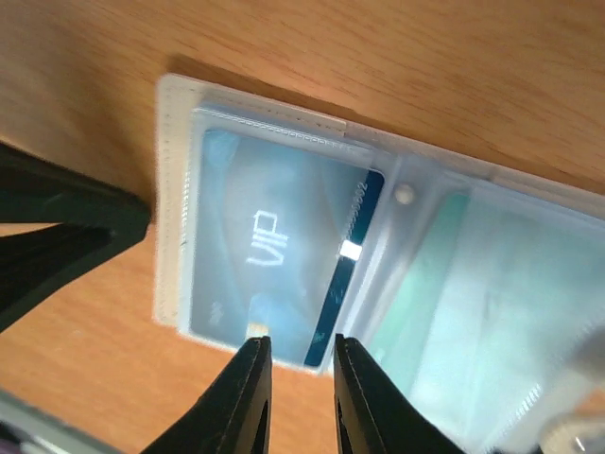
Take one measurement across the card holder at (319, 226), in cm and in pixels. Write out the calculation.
Actual span ~ 15.3 cm
Edges: (158, 211), (589, 340)
Apparent span = sqrt((589 - 158)**2 + (340 - 211)**2) = 450 px
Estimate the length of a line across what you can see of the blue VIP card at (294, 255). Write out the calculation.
Actual span ~ 5.4 cm
Edges: (196, 227), (351, 272)
Apparent span = sqrt((351 - 196)**2 + (272 - 227)**2) = 161 px
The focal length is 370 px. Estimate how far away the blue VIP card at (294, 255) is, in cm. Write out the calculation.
Depth = focal length * actual span / apparent span = 370 * 5.4 / 161 = 12.4 cm
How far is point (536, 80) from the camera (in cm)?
9.2
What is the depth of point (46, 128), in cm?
13.7
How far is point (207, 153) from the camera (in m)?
0.12
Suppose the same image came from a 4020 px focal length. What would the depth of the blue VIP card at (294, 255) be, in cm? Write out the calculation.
Depth = focal length * actual span / apparent span = 4020 * 5.4 / 161 = 134.8 cm
